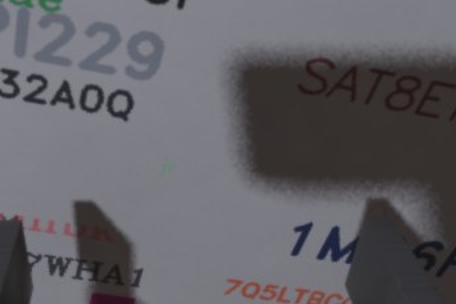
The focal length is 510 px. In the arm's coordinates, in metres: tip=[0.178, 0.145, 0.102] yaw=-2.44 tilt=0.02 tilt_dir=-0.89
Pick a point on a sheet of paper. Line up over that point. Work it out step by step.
Sheet of paper: at (144, 74)
Where the gripper would land: (184, 180)
Offset right in the picture ≈ -0.010 m
Offset up in the picture ≈ 0.031 m
Picture right, in the arm's axes = (cos(yaw), sin(yaw)) = (cos(-2.44), sin(-2.44)) = (-0.764, -0.645)
Picture up, in the arm's axes = (-sin(yaw), cos(yaw)) = (0.645, -0.764)
Move = offset right * picture right + offset up * picture up = -0.010 * (-0.764, -0.645) + 0.031 * (0.645, -0.764) = (0.028, -0.017) m
New position = tip + move = (0.178, 0.145) + (0.028, -0.017) = (0.206, 0.128) m
Distance to move = sqrt(0.028^2 + (-0.017)^2) = 0.033 m
Lined up before the move (within 0.02 m)? 0.033 >= 0.02, so no
